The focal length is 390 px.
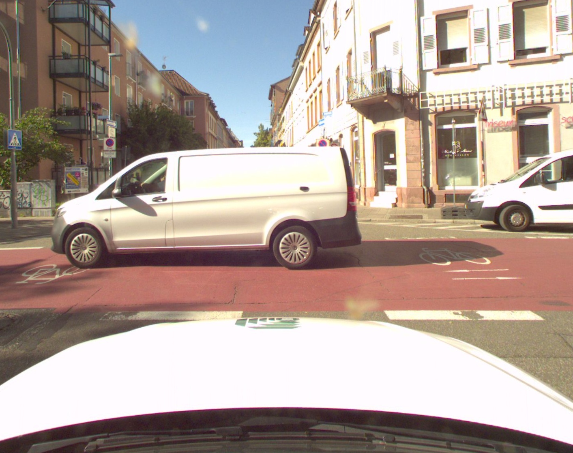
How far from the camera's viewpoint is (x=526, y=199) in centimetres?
938

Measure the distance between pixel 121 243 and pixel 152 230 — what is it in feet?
2.00

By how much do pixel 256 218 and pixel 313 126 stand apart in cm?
2534

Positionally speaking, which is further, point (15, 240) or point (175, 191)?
point (15, 240)

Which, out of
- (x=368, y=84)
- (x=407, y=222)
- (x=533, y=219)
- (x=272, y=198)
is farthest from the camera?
(x=368, y=84)

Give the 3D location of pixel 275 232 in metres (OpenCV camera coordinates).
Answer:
(-0.18, 0.07, 6.11)

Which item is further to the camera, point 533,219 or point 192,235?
point 533,219

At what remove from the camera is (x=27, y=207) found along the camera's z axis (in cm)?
1442

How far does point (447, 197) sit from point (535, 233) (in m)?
5.78

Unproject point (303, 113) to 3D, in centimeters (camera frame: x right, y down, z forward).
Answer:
(156, -1037, 3554)

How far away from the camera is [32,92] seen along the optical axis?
17.2 m

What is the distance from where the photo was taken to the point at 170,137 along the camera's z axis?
27.2 metres

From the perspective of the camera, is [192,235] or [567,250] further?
[567,250]

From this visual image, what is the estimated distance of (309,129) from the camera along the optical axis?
33.7 metres

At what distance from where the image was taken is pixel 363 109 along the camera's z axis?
15.9 metres

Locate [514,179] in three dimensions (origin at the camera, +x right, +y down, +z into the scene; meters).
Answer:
(5.24, -1.12, 9.37)

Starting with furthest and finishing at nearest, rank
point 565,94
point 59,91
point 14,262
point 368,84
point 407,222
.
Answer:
point 59,91 > point 368,84 > point 565,94 > point 407,222 > point 14,262

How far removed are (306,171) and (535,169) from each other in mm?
6341

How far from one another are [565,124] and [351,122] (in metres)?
8.04

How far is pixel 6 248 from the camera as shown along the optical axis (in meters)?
8.38

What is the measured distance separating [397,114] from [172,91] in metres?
39.3

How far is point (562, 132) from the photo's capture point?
13381mm

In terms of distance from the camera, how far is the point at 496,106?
13829 mm
